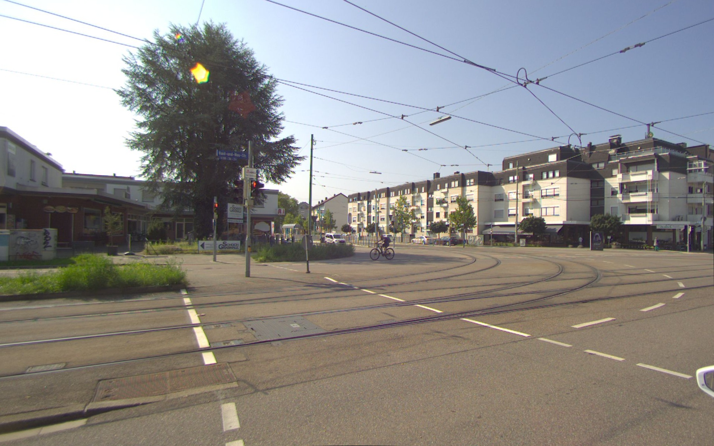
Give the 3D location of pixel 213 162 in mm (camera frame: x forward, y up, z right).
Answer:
(31930, 5287, -12748)

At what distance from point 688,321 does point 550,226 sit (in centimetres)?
5158

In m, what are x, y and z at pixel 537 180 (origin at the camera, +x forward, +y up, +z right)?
(58.15, 6.94, 28.21)

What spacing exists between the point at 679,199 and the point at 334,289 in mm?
61025

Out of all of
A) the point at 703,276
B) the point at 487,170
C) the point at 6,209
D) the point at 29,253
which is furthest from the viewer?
the point at 487,170

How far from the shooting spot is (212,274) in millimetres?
12332

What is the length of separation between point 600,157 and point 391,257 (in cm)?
4922

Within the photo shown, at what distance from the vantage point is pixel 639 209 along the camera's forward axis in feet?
162

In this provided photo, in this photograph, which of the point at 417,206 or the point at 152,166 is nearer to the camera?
the point at 152,166

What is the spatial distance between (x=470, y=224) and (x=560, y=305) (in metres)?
59.7

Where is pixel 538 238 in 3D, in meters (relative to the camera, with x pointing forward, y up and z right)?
(52.34, -1.74, 25.57)

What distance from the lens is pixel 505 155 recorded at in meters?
67.0

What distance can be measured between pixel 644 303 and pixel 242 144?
30786 millimetres

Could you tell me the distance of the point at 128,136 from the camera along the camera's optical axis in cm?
3225

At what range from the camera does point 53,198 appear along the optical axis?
24370mm

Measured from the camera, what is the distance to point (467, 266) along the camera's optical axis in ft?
54.6

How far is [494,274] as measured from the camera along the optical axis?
44.8ft

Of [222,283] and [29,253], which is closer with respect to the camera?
[222,283]

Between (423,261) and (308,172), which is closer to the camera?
(423,261)

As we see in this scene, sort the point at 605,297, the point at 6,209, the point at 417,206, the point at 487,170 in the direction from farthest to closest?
the point at 417,206 > the point at 487,170 > the point at 6,209 > the point at 605,297

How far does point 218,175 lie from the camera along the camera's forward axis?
3063 cm

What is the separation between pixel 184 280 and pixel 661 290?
13.5 m

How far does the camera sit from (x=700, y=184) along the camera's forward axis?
49658 millimetres
